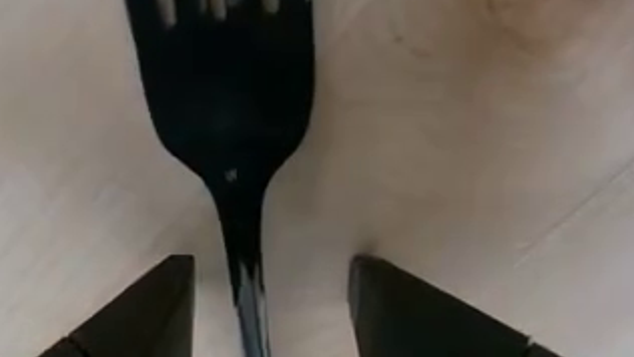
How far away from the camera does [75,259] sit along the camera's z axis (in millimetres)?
96

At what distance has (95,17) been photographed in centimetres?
8.4

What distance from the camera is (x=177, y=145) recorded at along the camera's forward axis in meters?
0.090

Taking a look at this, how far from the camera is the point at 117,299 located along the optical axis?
0.083 m

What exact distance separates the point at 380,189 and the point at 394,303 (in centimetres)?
1.7

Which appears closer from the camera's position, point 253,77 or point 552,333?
point 253,77

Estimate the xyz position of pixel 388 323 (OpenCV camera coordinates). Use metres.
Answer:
(0.009, 0.019, 0.090)

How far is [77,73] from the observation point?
8.6 centimetres

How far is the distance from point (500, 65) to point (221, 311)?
55 millimetres

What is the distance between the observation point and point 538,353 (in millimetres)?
74

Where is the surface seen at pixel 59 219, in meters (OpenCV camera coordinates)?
(-0.039, 0.006, 0.093)

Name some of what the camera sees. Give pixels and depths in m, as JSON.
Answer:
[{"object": "fork", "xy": [219, 43], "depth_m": 0.087}]

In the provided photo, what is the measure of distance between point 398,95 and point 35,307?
0.212 feet

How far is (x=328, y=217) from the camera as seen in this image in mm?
99

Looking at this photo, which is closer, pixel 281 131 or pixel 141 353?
pixel 141 353

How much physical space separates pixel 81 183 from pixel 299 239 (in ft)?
0.111

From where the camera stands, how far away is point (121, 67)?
0.086m
